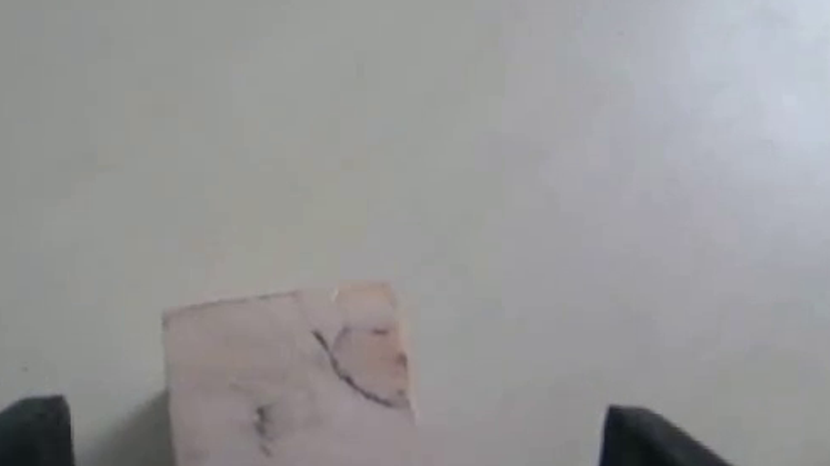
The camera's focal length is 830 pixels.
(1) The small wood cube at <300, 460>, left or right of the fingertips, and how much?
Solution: 0.3 inches left
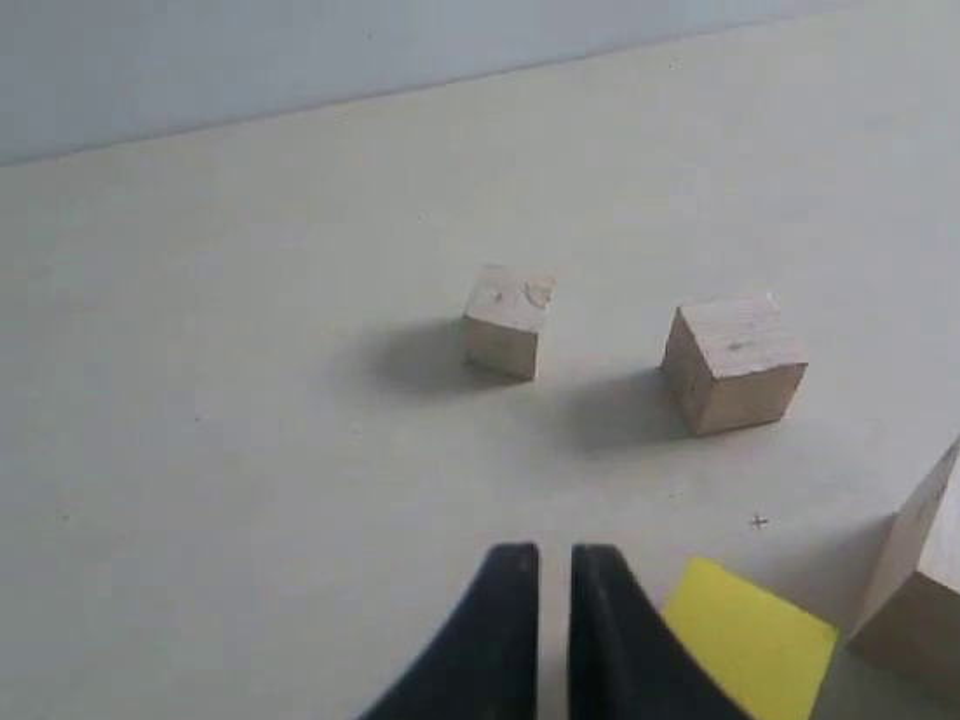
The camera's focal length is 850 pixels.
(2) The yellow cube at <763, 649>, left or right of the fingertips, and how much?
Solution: 2.9 inches right
